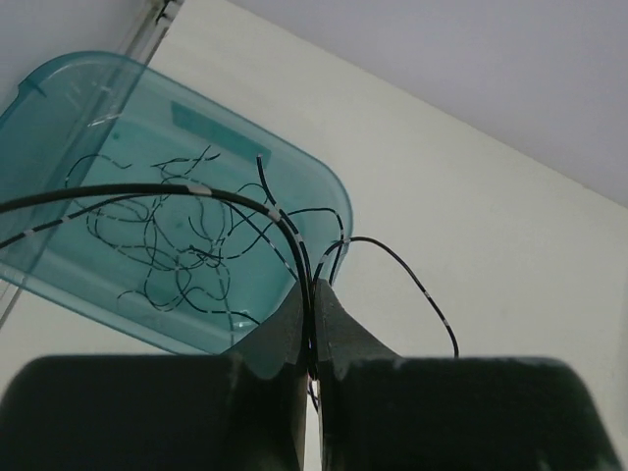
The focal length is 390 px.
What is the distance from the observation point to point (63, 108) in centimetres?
41.6

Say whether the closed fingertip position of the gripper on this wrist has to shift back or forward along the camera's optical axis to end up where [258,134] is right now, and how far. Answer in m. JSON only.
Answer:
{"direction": "forward", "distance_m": 0.284}

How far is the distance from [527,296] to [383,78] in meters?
0.398

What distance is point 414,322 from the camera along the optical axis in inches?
20.80

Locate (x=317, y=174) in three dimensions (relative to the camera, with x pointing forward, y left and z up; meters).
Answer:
(0.445, -0.001, 0.078)

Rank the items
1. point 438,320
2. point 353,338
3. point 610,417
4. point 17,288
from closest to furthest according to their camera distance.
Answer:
1. point 353,338
2. point 17,288
3. point 438,320
4. point 610,417

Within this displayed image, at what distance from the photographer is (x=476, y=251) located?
0.574 meters

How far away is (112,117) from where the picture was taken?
0.468m

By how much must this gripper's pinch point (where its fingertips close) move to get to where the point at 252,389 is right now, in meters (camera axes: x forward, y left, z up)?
(-0.109, 0.005, 0.002)

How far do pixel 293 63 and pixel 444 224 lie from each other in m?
0.321

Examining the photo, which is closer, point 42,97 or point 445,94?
point 42,97

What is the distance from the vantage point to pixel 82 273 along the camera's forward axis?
434 millimetres

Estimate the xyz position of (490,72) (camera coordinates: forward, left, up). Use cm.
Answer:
(50.5, -23.0, 22.5)

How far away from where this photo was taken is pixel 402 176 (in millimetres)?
565

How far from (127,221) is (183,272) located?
9.0 cm

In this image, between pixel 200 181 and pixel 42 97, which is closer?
pixel 42 97

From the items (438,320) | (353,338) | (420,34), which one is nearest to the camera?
(353,338)

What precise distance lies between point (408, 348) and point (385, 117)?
1.104 ft

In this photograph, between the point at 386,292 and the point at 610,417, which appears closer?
the point at 386,292

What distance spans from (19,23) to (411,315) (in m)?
0.536

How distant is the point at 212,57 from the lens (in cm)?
52.3

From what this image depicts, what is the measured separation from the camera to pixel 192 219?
47.4 centimetres

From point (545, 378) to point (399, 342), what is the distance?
0.509m

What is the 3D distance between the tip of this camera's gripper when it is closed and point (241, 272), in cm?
34.3

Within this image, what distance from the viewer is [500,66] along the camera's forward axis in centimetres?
48.9

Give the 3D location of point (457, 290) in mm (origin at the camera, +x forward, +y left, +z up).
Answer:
(554, -204, -71)

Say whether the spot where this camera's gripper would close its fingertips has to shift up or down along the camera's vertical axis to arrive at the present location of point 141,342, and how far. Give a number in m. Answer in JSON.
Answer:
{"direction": "down", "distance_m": 0.099}
